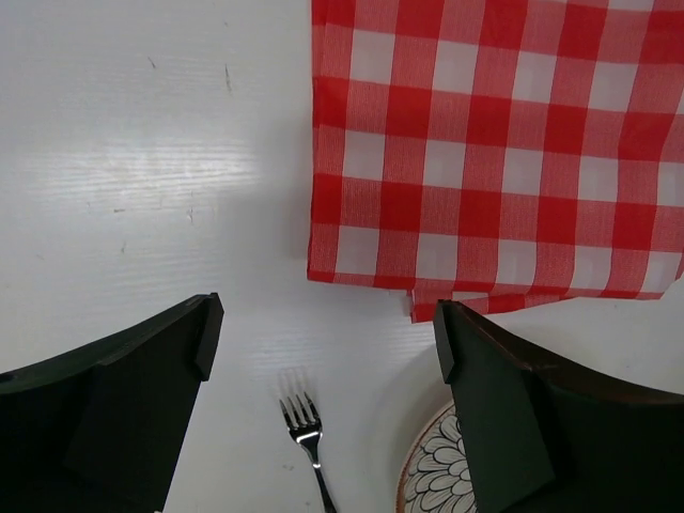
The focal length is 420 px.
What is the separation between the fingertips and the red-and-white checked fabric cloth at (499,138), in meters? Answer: My estimate: 0.212 m.
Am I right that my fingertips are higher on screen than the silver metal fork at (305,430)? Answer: Yes.
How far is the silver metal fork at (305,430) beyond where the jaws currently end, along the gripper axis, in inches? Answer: I'd say 0.9 in.
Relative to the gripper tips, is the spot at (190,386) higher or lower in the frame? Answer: The spot at (190,386) is lower in the frame.
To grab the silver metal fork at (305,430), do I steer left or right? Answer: Going by the photo, left.
